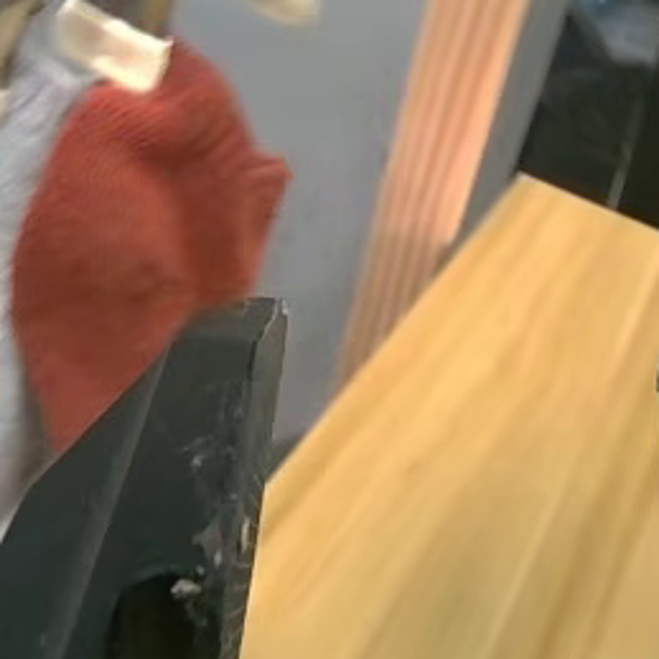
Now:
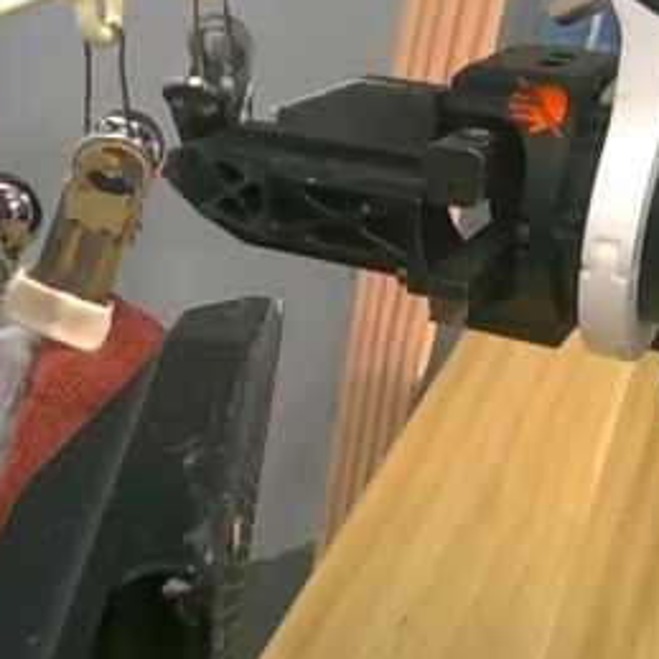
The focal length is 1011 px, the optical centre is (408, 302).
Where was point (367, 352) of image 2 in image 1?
[396, 212]
